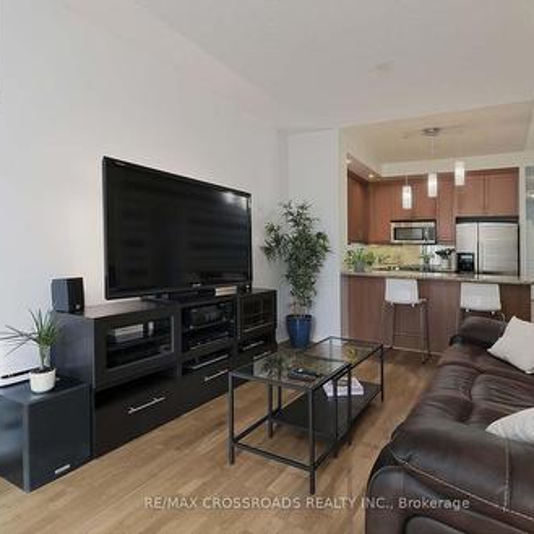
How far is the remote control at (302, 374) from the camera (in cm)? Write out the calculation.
Edges: (288, 371), (320, 377)
Physical size parallel to the image plane ≈ 18.2 cm
Size in the image = √((320 - 288)² + (377 - 371)²) = 33 px
Focal length ≈ 360 px
Depth = focal length × physical size / size in the image = 360 × 18.2 / 33 = 198.5 cm
